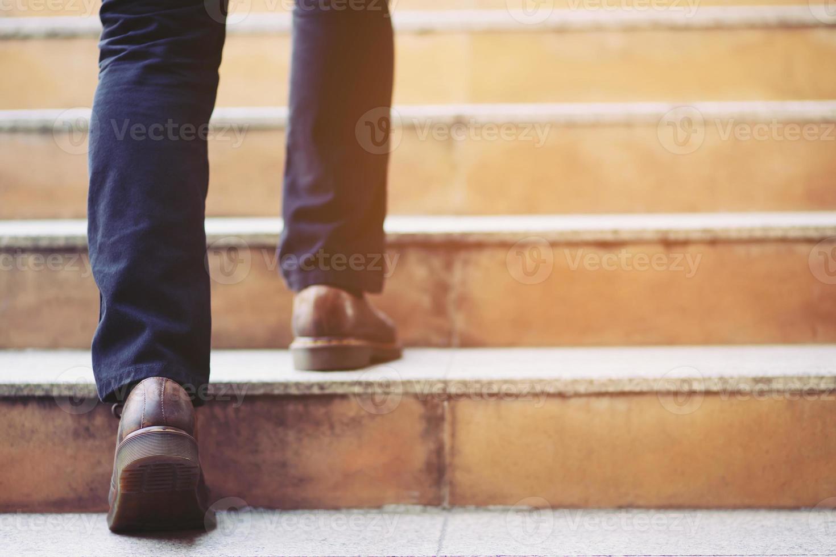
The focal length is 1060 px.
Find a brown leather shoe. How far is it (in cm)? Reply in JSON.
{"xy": [157, 462], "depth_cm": 105.2}
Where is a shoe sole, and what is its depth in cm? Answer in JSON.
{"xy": [339, 353], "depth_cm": 130.2}
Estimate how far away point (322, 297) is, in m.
1.309
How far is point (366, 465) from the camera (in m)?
1.220
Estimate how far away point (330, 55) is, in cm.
133.3
